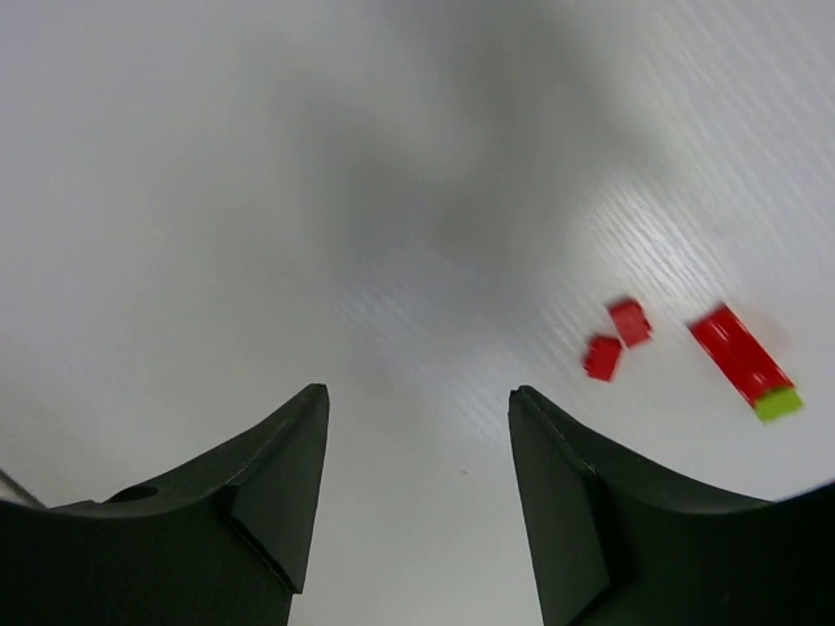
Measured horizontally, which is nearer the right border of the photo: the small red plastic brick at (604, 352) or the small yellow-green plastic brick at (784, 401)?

The small yellow-green plastic brick

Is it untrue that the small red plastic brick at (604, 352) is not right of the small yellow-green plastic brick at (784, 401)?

No

